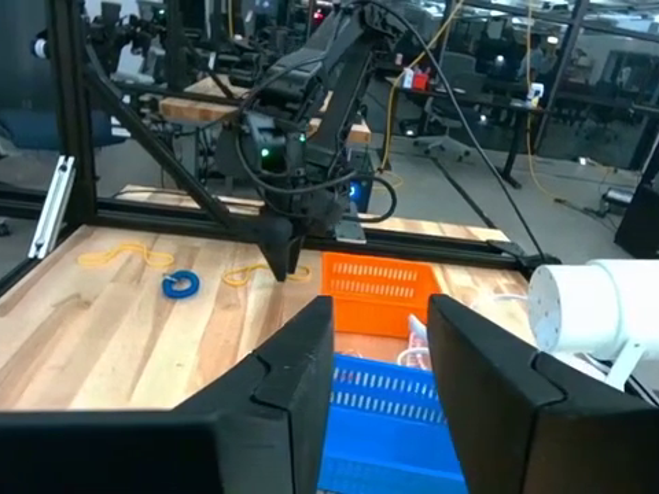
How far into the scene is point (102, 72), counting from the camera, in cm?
Point (102, 72) sits about 62.8 centimeters away.
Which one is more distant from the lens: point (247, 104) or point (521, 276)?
Looks like point (521, 276).
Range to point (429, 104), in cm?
435.2 centimeters or so.
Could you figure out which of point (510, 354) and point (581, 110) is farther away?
That's point (581, 110).
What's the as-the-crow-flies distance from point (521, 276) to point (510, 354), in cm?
Somewhere around 74.8 centimeters.
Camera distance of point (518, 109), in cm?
About 382.3 centimeters.
